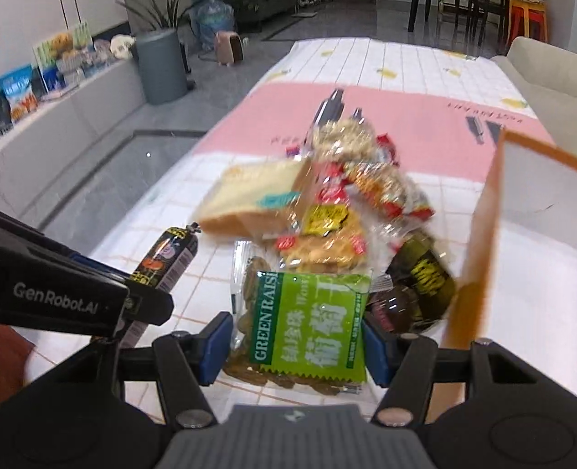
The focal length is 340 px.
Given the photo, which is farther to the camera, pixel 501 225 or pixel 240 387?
pixel 501 225

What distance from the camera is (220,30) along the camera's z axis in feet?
7.487

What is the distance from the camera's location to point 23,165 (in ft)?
3.667

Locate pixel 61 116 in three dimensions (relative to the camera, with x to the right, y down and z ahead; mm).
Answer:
(-1046, -546, 1243)

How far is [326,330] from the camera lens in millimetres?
123

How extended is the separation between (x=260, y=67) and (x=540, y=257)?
2.027 metres

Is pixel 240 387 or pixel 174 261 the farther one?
pixel 240 387

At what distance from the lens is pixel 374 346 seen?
108 mm

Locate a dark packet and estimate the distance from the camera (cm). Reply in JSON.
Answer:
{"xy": [424, 278], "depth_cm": 25.3}

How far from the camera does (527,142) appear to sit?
0.273 m

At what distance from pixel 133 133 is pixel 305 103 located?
121.0 cm

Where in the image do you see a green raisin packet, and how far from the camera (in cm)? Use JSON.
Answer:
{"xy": [315, 332], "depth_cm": 12.4}

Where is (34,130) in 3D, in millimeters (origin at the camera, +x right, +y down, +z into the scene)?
(-1104, -455, 1128)

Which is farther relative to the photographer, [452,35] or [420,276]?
[452,35]

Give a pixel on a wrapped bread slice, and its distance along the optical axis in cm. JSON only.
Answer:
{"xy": [251, 195], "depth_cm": 34.1}

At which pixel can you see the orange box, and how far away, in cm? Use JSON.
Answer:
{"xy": [529, 214], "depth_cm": 32.0}

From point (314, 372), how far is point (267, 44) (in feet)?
9.067

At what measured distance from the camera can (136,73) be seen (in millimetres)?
1600

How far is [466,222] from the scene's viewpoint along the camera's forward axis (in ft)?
1.157

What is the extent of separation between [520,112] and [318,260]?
0.595m

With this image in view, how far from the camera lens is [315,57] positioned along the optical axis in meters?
0.800
